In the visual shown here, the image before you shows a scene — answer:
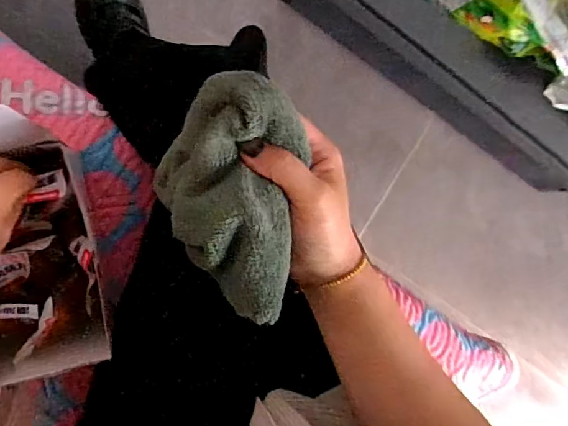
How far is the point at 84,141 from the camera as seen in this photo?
0.480 metres

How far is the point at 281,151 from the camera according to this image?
0.293m

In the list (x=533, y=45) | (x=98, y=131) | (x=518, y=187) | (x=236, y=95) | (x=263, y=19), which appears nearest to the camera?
(x=236, y=95)

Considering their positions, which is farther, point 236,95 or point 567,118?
point 567,118

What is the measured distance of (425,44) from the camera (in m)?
0.895

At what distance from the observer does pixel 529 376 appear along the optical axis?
1.212 m

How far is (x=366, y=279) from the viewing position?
33.5 cm

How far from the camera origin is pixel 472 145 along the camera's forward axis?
3.420ft

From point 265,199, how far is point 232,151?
0.115ft

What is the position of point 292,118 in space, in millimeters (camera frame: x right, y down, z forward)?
(3, -56, 291)

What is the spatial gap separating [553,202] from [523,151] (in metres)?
0.144

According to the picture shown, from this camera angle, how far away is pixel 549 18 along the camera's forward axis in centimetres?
72.7

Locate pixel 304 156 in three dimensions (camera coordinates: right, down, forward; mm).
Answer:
(10, -35, 305)

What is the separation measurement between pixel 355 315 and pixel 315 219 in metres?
0.082

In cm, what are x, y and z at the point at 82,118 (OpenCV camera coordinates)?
(-21.3, -10.0, 48.2)

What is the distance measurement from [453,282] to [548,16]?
63.4 cm

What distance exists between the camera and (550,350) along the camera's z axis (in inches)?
48.92

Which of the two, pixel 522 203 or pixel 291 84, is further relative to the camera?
pixel 522 203

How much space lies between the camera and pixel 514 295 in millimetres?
1107

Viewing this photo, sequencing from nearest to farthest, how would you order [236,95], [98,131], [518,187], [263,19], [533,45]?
[236,95]
[98,131]
[533,45]
[263,19]
[518,187]

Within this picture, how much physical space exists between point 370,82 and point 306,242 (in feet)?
2.417

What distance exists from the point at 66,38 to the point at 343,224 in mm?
720

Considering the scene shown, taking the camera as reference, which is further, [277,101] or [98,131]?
[98,131]
